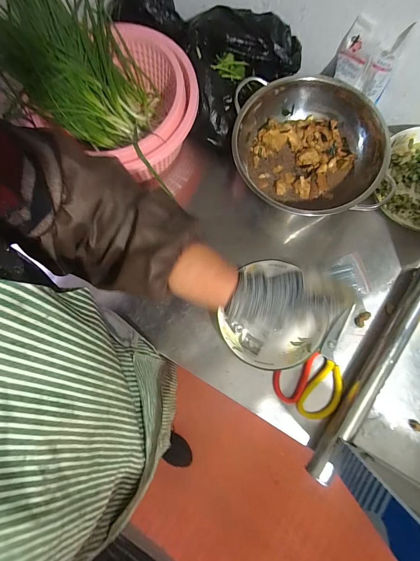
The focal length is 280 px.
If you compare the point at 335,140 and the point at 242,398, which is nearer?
the point at 242,398

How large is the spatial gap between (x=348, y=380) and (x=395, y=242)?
26.8cm

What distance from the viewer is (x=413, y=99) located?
19.71 inches

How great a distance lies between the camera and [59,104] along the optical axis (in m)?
0.46

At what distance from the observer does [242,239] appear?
0.56 meters

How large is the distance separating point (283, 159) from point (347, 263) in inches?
9.07

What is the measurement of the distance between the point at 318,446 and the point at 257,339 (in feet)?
0.61

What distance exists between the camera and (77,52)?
473 millimetres

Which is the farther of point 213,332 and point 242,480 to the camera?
point 242,480

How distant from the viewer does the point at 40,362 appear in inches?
7.61

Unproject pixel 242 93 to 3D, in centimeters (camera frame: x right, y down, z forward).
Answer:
(6.1, -34.3, 51.9)

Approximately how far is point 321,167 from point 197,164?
232 millimetres

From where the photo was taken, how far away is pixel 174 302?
497mm

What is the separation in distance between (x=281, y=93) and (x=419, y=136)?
0.880 feet

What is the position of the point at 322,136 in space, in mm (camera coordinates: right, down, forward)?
(213, -272, 533)

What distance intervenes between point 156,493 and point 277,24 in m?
1.48

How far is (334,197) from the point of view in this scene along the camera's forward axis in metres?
0.52

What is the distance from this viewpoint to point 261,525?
1.05 metres

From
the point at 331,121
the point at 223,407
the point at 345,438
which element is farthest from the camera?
the point at 223,407

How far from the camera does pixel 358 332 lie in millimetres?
487

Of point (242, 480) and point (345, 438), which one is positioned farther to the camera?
point (242, 480)

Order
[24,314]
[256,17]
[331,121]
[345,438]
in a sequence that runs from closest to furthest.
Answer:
[24,314], [345,438], [256,17], [331,121]

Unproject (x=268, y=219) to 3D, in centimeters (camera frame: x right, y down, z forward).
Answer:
(11.1, -11.5, 53.3)
